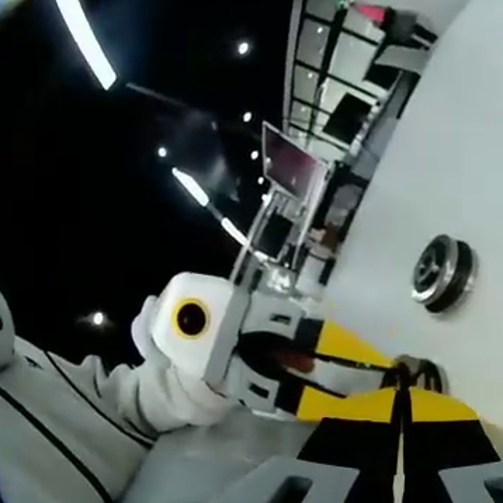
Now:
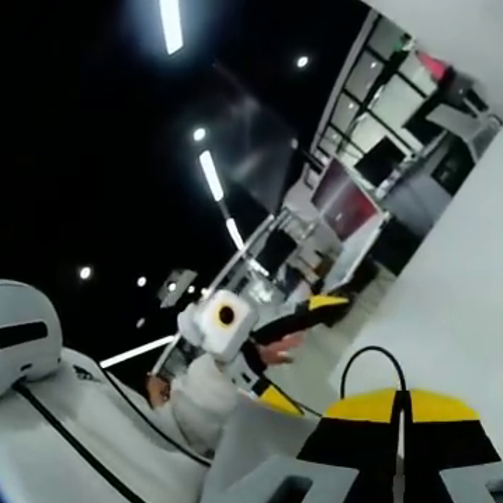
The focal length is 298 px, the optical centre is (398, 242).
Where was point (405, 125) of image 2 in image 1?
[365, 77]
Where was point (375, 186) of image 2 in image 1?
[349, 143]
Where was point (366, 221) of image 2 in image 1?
[315, 177]
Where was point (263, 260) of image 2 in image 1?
[264, 247]
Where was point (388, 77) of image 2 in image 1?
[336, 37]
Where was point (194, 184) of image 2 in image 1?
[176, 196]
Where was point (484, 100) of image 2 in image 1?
[431, 30]
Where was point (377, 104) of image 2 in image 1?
[335, 66]
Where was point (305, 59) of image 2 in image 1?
[245, 45]
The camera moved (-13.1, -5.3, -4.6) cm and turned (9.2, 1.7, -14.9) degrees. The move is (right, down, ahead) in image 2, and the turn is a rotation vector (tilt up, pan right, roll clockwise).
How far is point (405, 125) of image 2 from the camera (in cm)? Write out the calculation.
Same point in image 1: (365, 77)
Lens distortion: too large to triangulate
Estimated depth: about 362.4 cm
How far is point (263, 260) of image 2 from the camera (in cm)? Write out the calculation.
Same point in image 1: (264, 247)
Lens distortion: too large to triangulate
Estimated depth: about 351.2 cm
